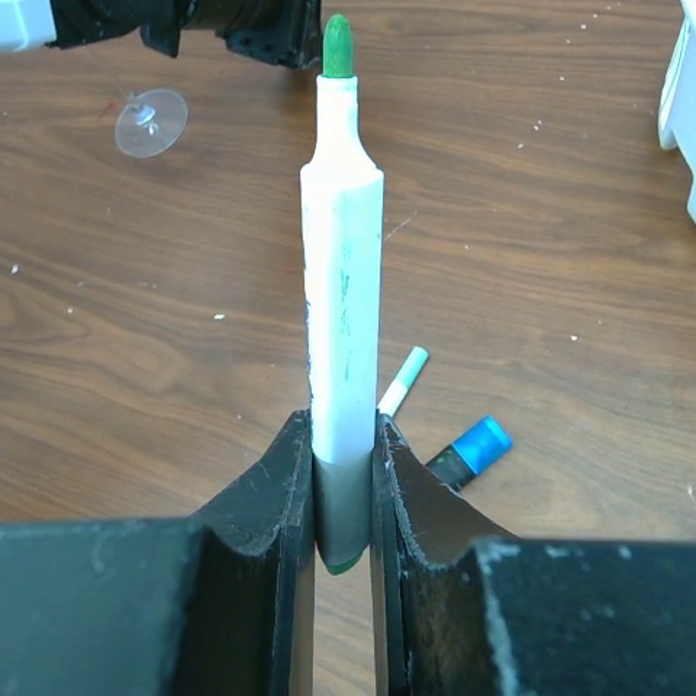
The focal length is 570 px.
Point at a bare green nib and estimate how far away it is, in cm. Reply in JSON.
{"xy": [340, 42], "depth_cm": 7.8}
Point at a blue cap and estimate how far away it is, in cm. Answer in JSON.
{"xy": [485, 442], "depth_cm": 37.6}
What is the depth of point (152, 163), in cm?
54.5
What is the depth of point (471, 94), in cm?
48.0
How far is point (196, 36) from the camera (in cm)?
58.3
